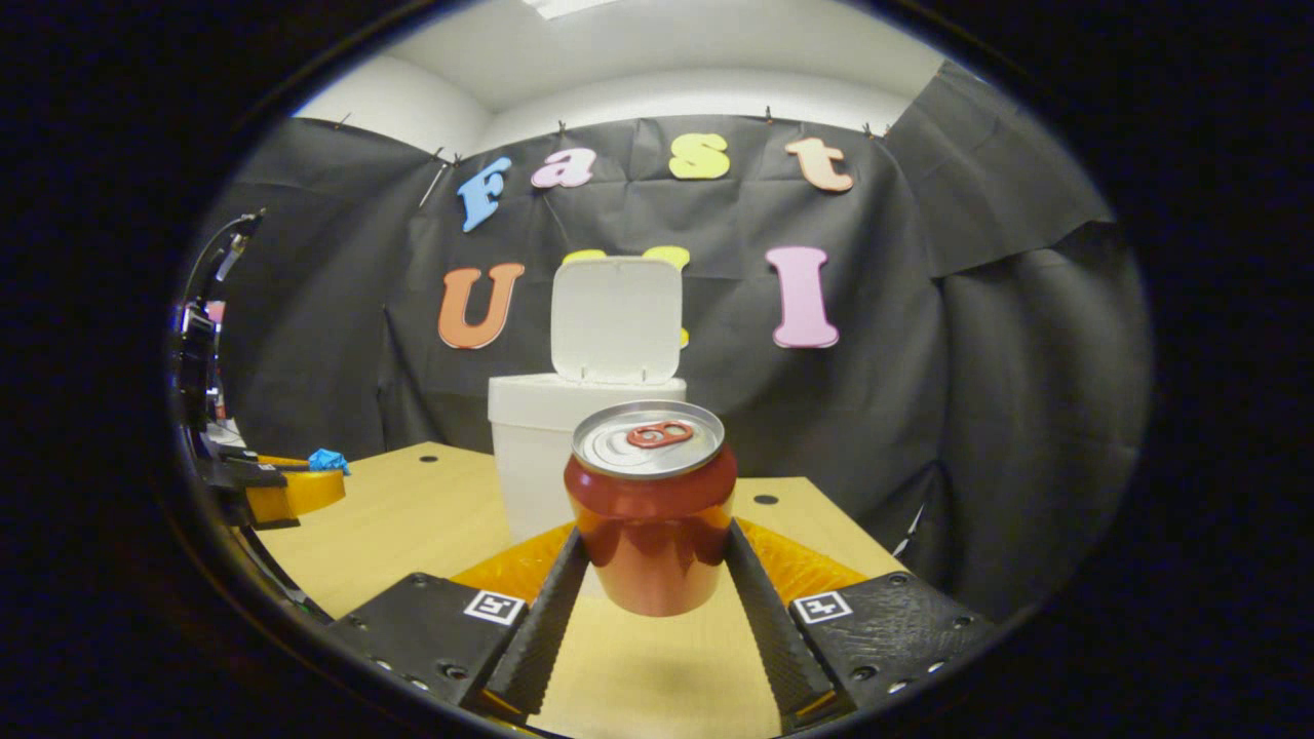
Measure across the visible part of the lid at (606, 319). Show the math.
Physical size ≈ 19.3 cm
Edge pixels: (550, 317), (680, 322)
Size in the image = √((680 − 550)² + (322 − 317)²) = 130 px
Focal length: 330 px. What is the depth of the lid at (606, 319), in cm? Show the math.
Depth = focal length × physical size / size in the image = 330 × 19.3 / 130 = 49.0 cm
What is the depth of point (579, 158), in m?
0.860
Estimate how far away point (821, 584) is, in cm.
7.4
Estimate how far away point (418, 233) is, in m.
0.858
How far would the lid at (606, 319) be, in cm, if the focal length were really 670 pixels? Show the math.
Depth = focal length × physical size / size in the image = 670 × 19.3 / 130 = 99.5 cm
